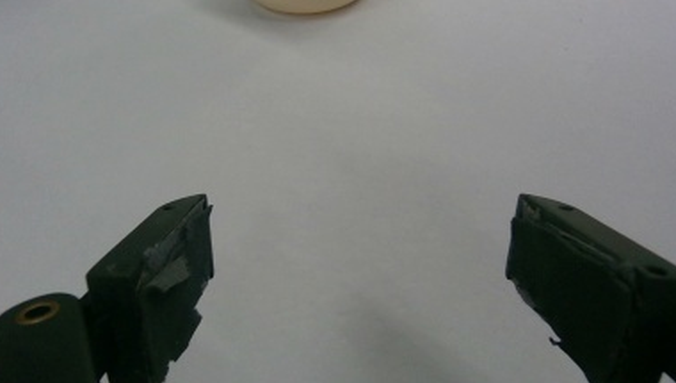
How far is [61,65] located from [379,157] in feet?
0.722

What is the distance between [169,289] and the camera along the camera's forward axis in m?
0.073

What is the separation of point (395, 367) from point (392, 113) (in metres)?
0.131

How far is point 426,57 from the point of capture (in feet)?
0.796

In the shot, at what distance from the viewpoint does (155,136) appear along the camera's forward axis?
0.206 m

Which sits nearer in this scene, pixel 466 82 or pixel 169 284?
pixel 169 284

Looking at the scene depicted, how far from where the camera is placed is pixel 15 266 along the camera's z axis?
160mm

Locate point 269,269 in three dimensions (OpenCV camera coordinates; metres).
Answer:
(-0.028, 0.032, 0.158)

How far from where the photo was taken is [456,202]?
17.7 cm

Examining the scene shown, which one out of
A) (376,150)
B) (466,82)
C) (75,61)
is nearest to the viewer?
(376,150)

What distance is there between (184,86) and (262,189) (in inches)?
3.84

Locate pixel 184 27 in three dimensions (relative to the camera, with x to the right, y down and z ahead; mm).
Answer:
(-109, -116, 271)

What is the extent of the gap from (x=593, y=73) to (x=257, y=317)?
230 mm

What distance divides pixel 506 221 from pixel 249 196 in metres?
0.115

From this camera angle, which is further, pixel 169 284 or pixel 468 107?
pixel 468 107

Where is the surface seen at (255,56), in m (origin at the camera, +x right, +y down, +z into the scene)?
(-0.053, -0.087, 0.248)

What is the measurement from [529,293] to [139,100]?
0.730 ft

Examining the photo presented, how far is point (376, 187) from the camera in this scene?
183mm

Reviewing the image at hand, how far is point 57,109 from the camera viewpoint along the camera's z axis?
221mm

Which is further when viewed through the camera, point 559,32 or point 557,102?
point 559,32

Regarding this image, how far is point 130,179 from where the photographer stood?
18.8 cm

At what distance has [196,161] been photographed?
0.637 feet

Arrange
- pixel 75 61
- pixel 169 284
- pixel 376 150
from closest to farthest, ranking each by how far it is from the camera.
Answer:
pixel 169 284
pixel 376 150
pixel 75 61
